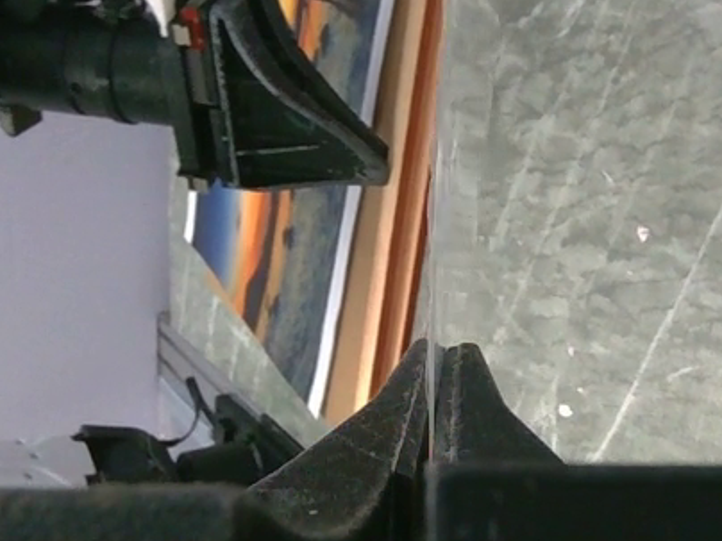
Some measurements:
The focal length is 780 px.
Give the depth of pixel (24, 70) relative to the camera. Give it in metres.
0.400 metres
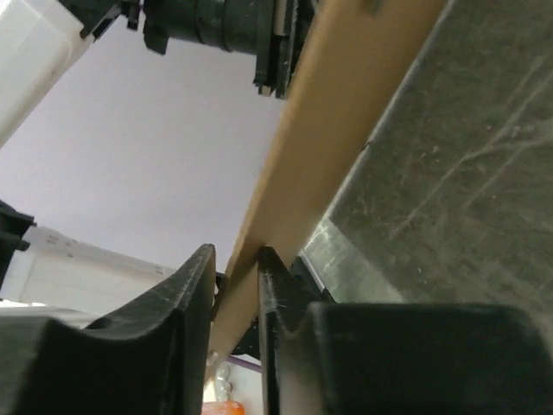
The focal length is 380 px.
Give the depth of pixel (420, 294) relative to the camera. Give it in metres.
0.326 metres
